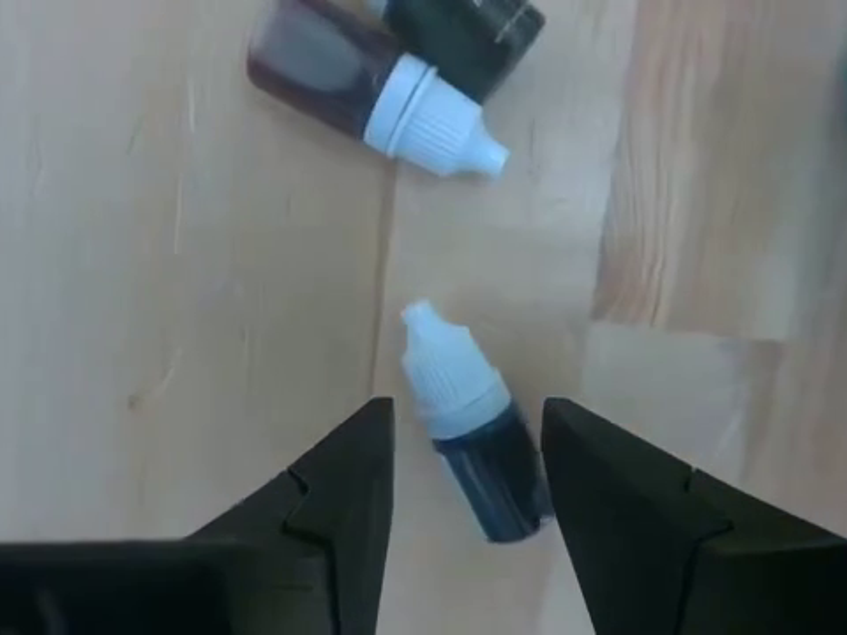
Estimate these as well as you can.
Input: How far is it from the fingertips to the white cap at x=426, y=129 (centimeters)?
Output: 5.4 centimeters in a straight line.
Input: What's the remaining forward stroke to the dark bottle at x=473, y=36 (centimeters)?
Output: 1.3 centimeters from the fingertips.
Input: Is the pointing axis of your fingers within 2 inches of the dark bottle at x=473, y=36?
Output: No
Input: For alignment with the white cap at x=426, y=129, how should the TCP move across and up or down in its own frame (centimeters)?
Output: You'd move 0.8 centimeters to the left and 5.2 centimeters up.
